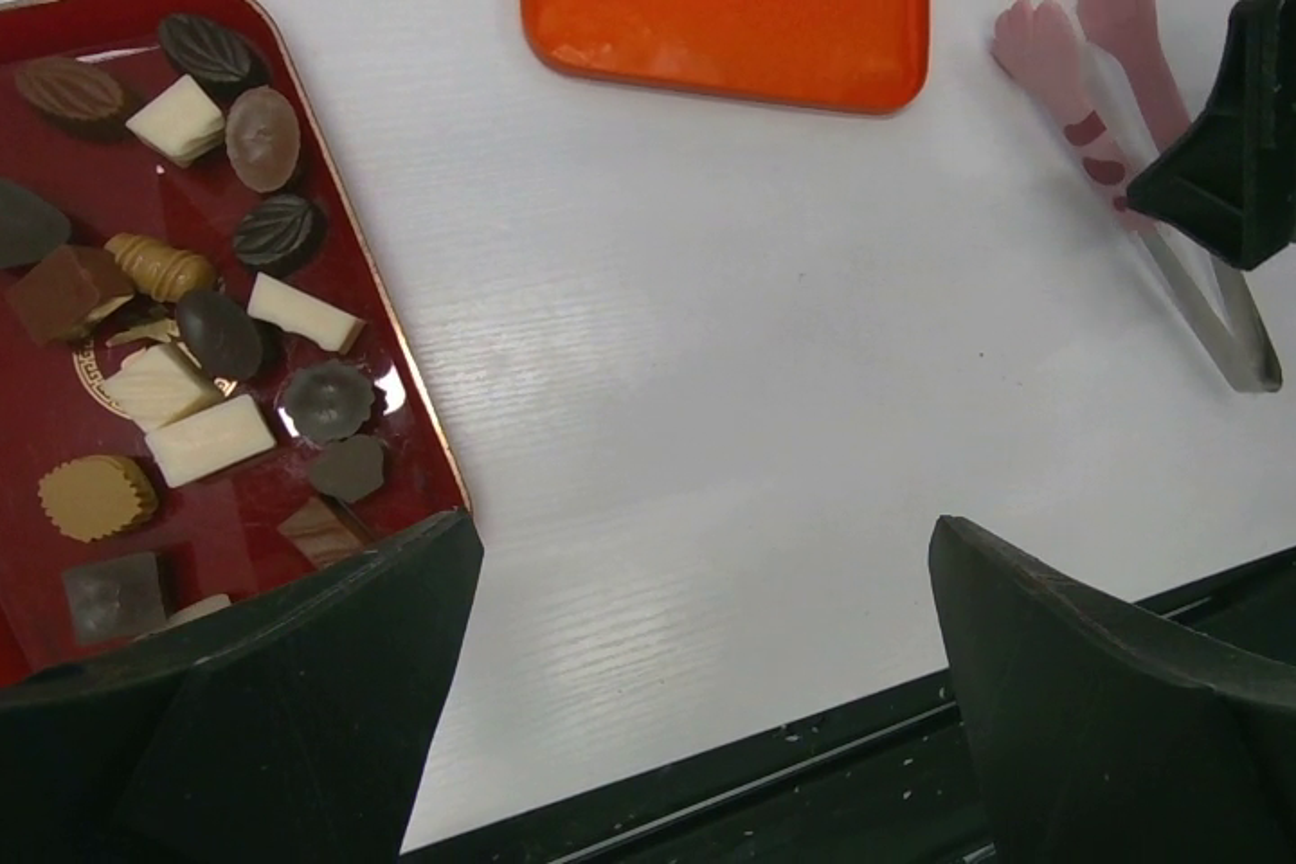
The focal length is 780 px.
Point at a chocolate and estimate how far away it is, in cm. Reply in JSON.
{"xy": [11, 225], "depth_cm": 25.7}
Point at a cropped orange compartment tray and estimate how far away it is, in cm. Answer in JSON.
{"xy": [801, 53], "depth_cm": 35.7}
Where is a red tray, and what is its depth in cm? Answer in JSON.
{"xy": [38, 422], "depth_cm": 27.2}
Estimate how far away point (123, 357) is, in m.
0.28
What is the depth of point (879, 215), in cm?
36.8
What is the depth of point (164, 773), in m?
0.07
